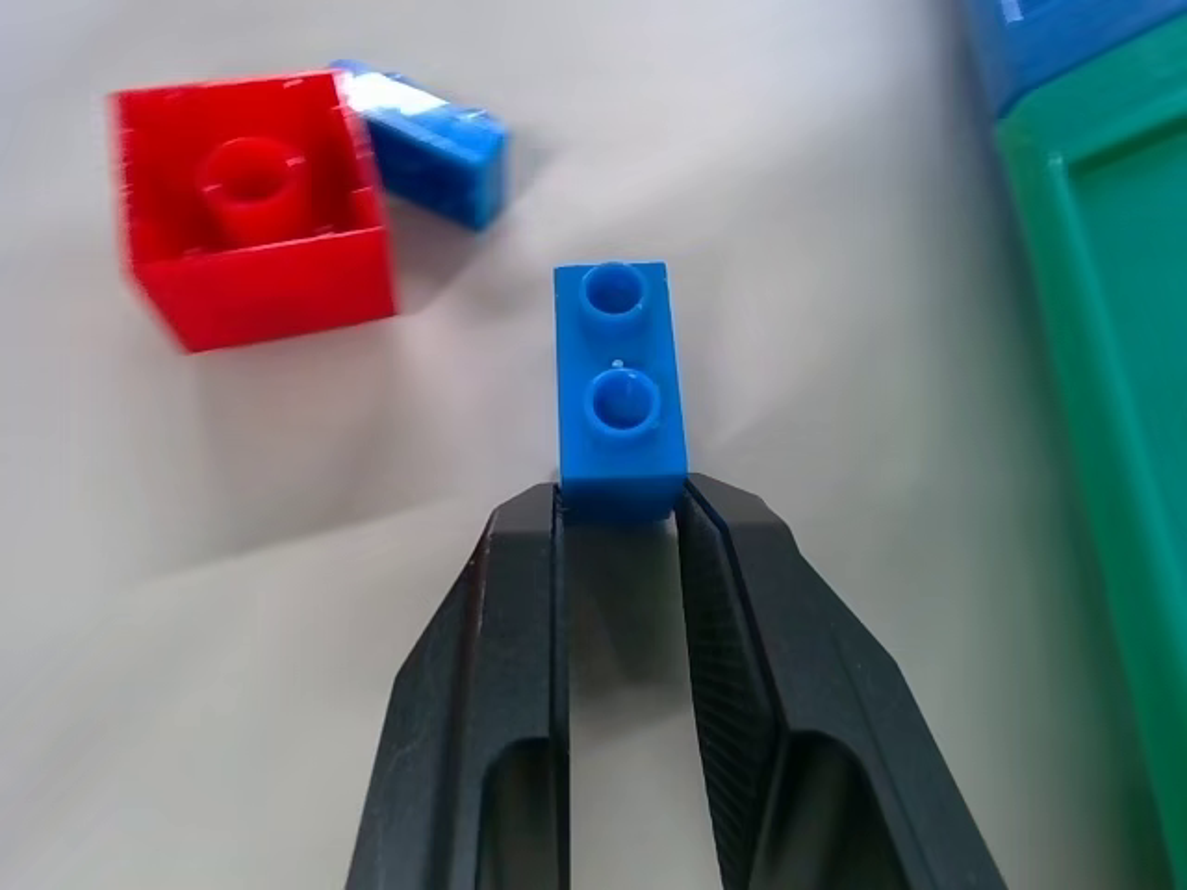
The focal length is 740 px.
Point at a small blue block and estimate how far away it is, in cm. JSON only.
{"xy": [624, 458], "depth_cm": 9.0}
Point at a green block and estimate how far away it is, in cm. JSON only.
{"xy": [1095, 147], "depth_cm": 10.0}
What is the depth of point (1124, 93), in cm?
9.8
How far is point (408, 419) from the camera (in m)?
0.112
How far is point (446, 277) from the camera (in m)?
0.122
